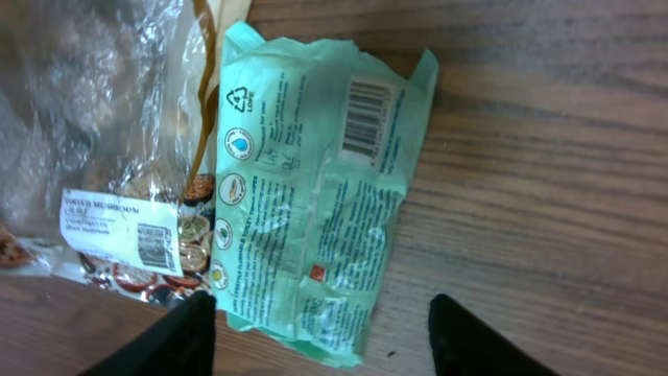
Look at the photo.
1. Imagine a barrier running down the right edge of the frame. Which would be nearer to it sideways, the black barcode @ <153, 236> or the green packet @ <324, 119>?
the green packet
2. When pixel columns are numbered from the right, which object has the smaller column index, the green packet @ <324, 119> or the black barcode?
the green packet
